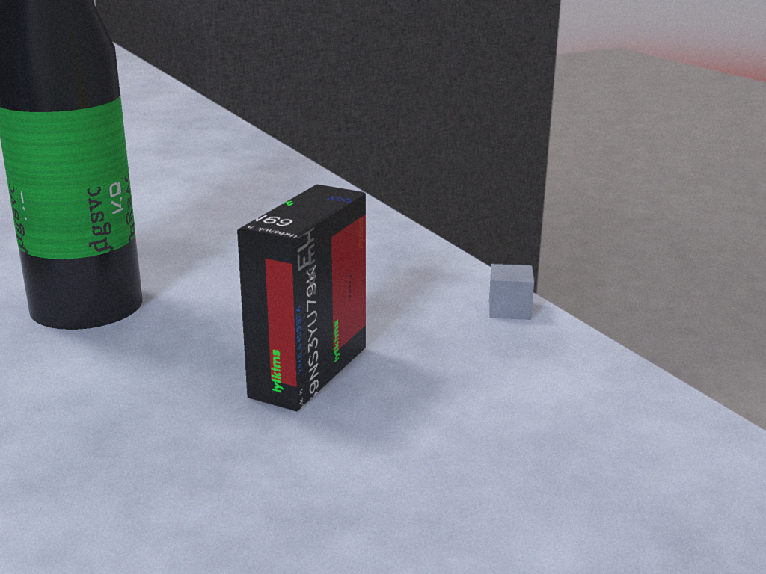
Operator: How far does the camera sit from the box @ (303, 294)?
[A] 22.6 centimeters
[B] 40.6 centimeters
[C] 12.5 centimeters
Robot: [B] 40.6 centimeters
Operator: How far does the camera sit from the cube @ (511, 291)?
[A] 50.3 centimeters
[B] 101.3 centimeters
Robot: [A] 50.3 centimeters
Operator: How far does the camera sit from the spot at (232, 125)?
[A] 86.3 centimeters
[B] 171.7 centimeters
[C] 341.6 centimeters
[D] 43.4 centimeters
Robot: [A] 86.3 centimeters
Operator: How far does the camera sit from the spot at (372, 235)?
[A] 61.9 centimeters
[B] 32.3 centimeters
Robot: [A] 61.9 centimeters
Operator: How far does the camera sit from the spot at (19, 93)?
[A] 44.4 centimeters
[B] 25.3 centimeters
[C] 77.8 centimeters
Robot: [A] 44.4 centimeters
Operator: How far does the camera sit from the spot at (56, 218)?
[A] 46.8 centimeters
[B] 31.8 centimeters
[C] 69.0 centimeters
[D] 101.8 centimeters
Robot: [A] 46.8 centimeters
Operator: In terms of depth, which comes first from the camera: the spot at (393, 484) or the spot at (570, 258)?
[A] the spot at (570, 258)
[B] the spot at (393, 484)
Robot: [B] the spot at (393, 484)
